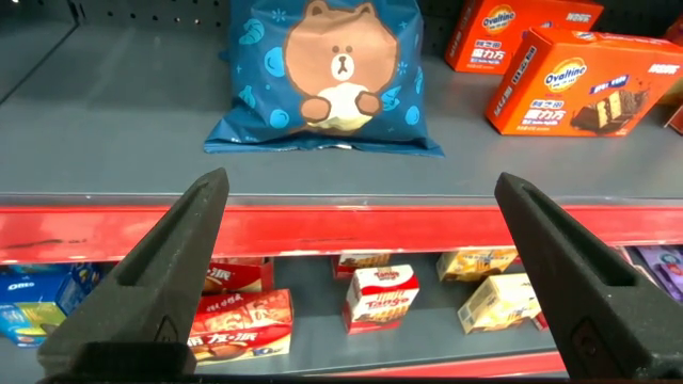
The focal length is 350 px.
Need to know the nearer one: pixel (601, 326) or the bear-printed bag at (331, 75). That's pixel (601, 326).
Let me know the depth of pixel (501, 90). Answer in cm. Approximately 39 cm.
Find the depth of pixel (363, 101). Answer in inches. About 12 in.
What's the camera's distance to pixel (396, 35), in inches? Pixel (396, 35) sits about 11 in away.
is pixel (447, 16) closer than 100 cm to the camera Yes
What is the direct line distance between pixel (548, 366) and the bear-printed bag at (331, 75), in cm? Around 76 cm, point to point.
